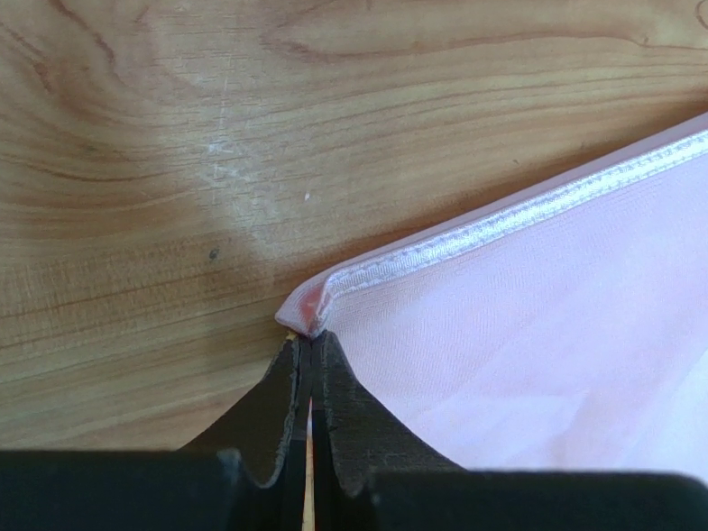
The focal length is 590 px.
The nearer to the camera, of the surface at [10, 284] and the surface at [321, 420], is the surface at [321, 420].
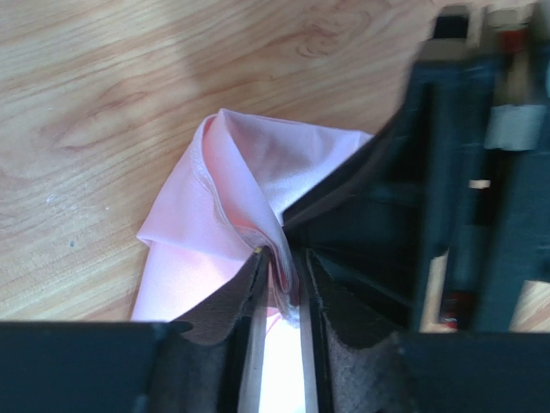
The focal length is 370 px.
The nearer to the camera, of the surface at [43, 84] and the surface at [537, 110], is the surface at [537, 110].
